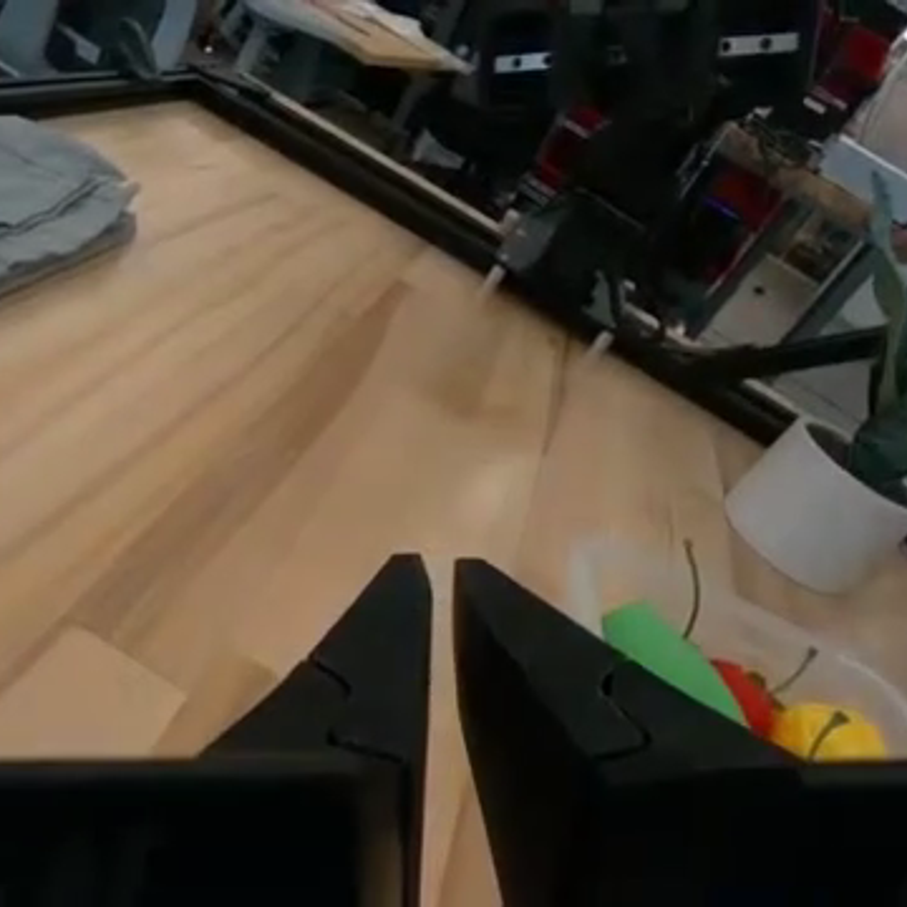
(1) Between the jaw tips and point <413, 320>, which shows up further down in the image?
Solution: The jaw tips are further down in the image.
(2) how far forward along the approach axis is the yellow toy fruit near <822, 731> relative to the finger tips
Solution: 15.6 centimeters more.
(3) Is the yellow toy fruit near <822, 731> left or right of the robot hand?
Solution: Going by the photo, right.
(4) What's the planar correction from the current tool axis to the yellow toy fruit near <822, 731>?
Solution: You'd move 16.2 centimeters right and 14.5 centimeters down.
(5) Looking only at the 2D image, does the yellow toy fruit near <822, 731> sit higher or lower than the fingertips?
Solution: The yellow toy fruit near <822, 731> is lower in the 2D image.
